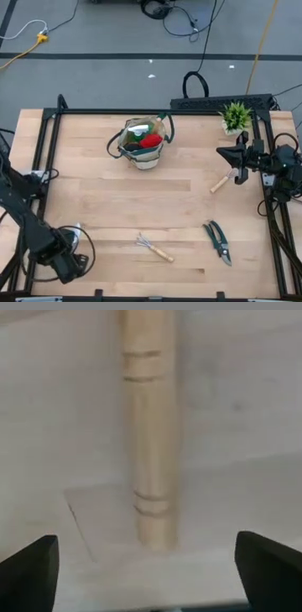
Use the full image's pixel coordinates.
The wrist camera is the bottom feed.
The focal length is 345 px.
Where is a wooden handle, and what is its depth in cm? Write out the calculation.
Pixel: (149, 413)
Edge pixels: (127, 421), (179, 419)
Span in the image = sqrt((179 - 127)^2 + (421 - 419)^2) = 52 px
Physical span: about 1.9 cm
Depth = focal length * physical span / span in the image = 345 * 1.9 / 52 = 12.6 cm
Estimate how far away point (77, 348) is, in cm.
11.7
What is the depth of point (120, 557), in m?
0.180
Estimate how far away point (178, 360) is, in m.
0.117
